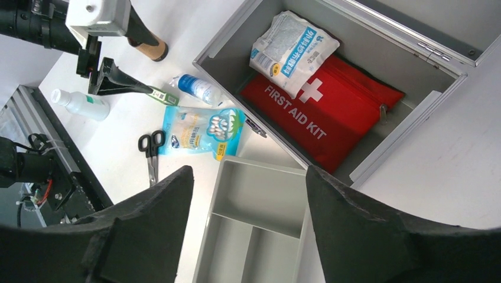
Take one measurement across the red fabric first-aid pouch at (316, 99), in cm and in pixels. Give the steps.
True size: about 12.4 cm
Endpoints: (287, 133), (348, 65)
Size in pixels = sqrt((348 - 287)^2 + (133 - 65)^2) = 91 px
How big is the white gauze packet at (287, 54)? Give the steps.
True size: about 9.2 cm
Endpoints: (270, 79), (311, 24)
Size in pixels = sqrt((311 - 270)^2 + (79 - 24)^2) = 69 px
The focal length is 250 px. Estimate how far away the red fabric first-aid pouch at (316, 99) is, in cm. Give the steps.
Distance from the camera = focal length * true size / size in pixels = 250 * 12.4 / 91 = 34.1 cm
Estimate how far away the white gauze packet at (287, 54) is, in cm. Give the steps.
Distance from the camera = focal length * true size / size in pixels = 250 * 9.2 / 69 = 33.3 cm
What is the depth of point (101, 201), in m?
0.52
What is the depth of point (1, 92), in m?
0.68
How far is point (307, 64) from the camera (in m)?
0.33
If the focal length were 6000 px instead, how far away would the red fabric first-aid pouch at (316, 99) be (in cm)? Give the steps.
Distance from the camera = focal length * true size / size in pixels = 6000 * 12.4 / 91 = 817.6 cm
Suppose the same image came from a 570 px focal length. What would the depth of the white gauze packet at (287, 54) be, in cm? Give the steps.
Distance from the camera = focal length * true size / size in pixels = 570 * 9.2 / 69 = 76.0 cm
